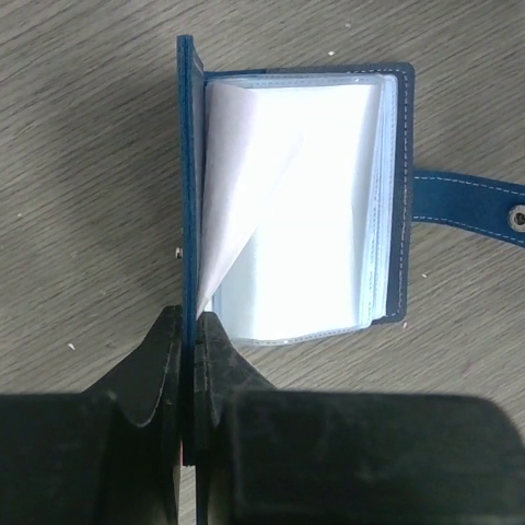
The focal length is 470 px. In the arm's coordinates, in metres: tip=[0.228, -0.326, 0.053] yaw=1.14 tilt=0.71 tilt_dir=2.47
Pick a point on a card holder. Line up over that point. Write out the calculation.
Card holder: at (302, 179)
Going straight down, the gripper lands at: (166, 292)
Gap right in the picture ≈ 0.044 m
Gap up in the picture ≈ 0.044 m
Picture right, in the arm's axes = (cos(yaw), sin(yaw)) = (cos(1.14), sin(1.14)) = (0.418, 0.909)
Picture up, in the arm's axes = (-sin(yaw), cos(yaw)) = (-0.909, 0.418)
Move = gap right × picture right + gap up × picture up = 0.044 × (0.418, 0.909) + 0.044 × (-0.909, 0.418) = (-0.022, 0.058) m
Target = tip + move = (0.228, -0.326) + (-0.022, 0.058) = (0.206, -0.268) m
Distance to move = √((-0.022)² + 0.058²) = 0.062 m
Lined up to begin with (within 0.02 m)? 0.062 ≥ 0.02, so no
